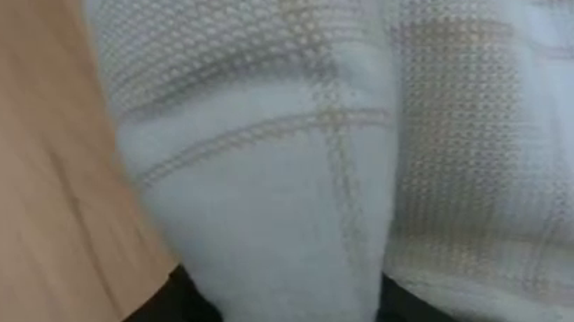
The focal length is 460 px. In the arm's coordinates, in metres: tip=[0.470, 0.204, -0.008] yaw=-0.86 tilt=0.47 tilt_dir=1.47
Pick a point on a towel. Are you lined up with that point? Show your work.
Towel: at (297, 256)
Spot straight below the gripper: (271, 237)
Gap right in the picture ≈ 0.014 m
Gap up in the picture ≈ 0.006 m, ignoring height (the point only appears below the landing spot because of the viewpoint)
Picture right, in the arm's axes = (cos(yaw), sin(yaw)) = (cos(-0.86), sin(-0.86)) = (0.652, -0.758)
Picture up, in the arm's axes = (-sin(yaw), cos(yaw)) = (0.758, 0.652)
Move = gap right · picture right + gap up · picture up = 0.014 · (0.652, -0.758) + 0.006 · (0.758, 0.652) = (0.014, -0.007) m
Goal = tip + move = (0.470, 0.204) + (0.014, -0.007) = (0.484, 0.197) m
Distance to move = √(0.014² + (-0.007)²) = 0.016 m
Lined up (within 0.02 m)? 0.016 < 0.02, so yes
